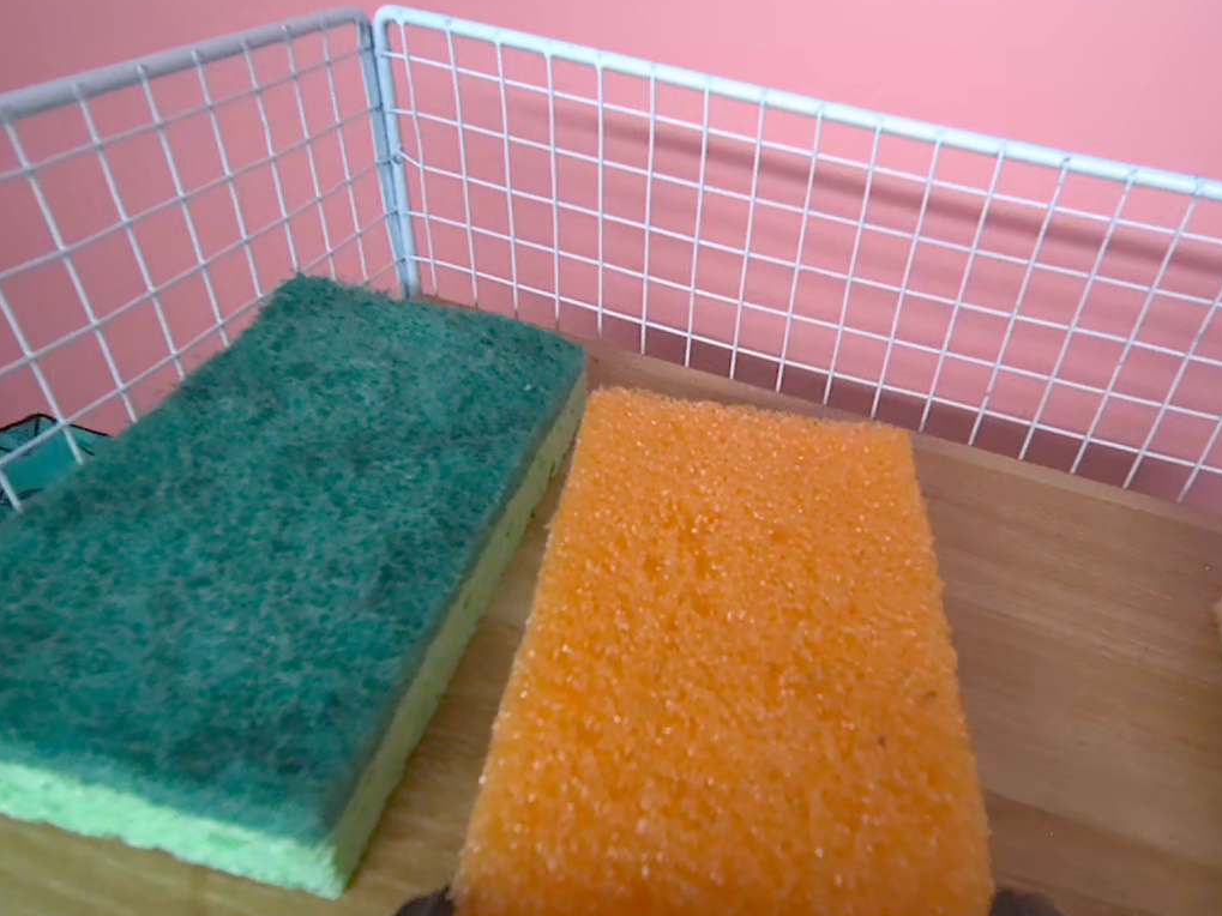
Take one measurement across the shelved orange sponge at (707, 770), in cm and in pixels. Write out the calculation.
Actual size ≈ 6.3 cm
Endpoints: (492, 741), (982, 808)
Apparent size = √((982 − 492)² + (808 − 741)²) = 495 px
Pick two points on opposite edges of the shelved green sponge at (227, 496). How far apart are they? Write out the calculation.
Actual size ≈ 11.3 cm
Endpoints: (61, 827), (336, 283)
Apparent size = √((336 − 61)² + (827 − 283)²) = 610 px
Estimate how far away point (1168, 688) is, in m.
0.15
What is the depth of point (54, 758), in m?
0.10
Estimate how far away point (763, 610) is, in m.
0.12
